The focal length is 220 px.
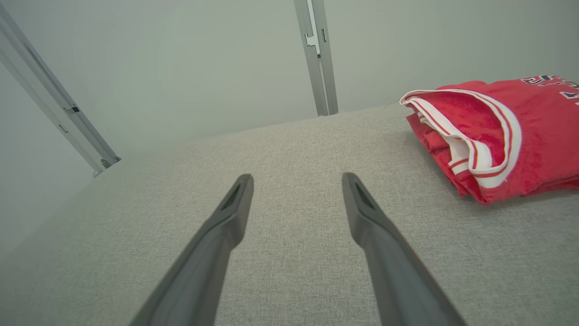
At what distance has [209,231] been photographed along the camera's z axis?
0.08 meters

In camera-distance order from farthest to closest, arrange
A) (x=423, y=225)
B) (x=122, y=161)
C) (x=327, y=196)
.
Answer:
(x=122, y=161)
(x=327, y=196)
(x=423, y=225)

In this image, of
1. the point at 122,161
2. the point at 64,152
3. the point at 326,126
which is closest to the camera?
the point at 326,126

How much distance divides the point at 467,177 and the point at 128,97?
1.06 metres

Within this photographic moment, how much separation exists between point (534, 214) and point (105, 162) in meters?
1.33

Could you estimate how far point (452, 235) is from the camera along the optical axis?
0.666ft

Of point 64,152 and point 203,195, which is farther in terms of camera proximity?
point 64,152

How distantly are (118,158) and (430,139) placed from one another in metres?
1.26

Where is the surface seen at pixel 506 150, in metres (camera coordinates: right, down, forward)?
(0.199, -0.010, 0.197)

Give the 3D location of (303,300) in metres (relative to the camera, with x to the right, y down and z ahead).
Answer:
(0.014, 0.124, 0.197)

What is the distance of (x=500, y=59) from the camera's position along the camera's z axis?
1.974 ft

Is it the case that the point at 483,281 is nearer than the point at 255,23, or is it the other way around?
the point at 483,281

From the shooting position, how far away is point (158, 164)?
19.60 inches

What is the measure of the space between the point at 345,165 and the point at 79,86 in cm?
111.6

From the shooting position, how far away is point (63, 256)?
0.33 metres

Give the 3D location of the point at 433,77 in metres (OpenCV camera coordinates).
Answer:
(0.438, -0.254, 0.666)

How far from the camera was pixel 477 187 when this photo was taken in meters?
0.20

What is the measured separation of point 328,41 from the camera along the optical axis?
0.66 m

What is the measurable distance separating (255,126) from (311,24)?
1.278 ft

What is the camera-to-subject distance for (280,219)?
0.878ft

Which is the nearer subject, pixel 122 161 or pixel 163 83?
pixel 122 161

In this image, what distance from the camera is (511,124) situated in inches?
8.33

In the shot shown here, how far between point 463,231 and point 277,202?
0.651 feet
